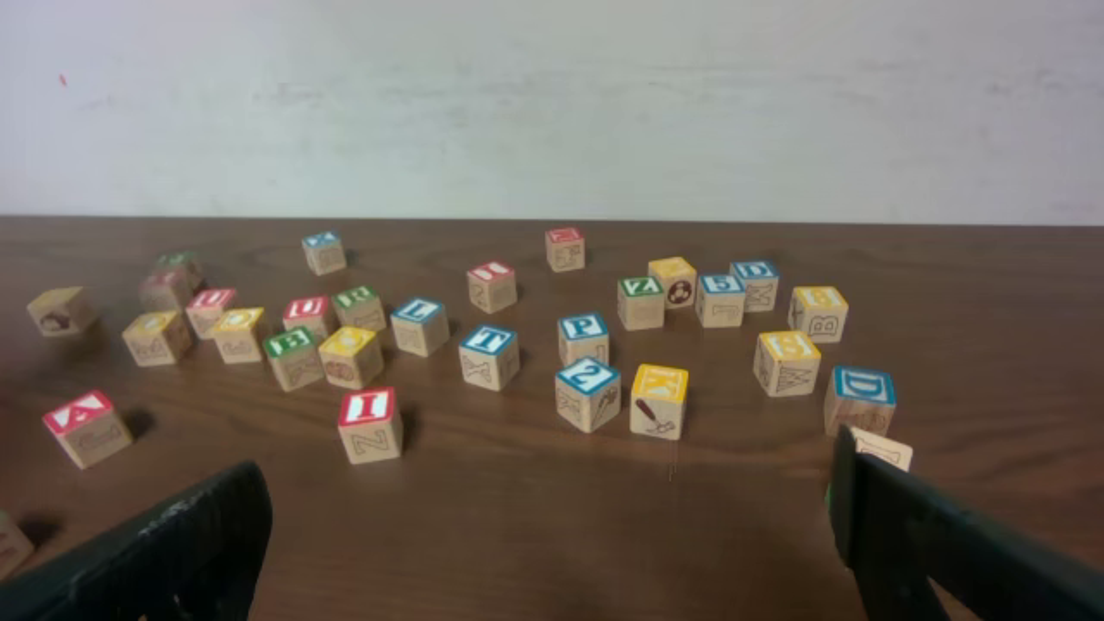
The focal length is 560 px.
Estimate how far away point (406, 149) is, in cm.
61.7
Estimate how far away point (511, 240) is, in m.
0.586
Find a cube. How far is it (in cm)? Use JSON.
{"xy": [87, 425], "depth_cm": 33.1}
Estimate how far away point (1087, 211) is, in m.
0.543
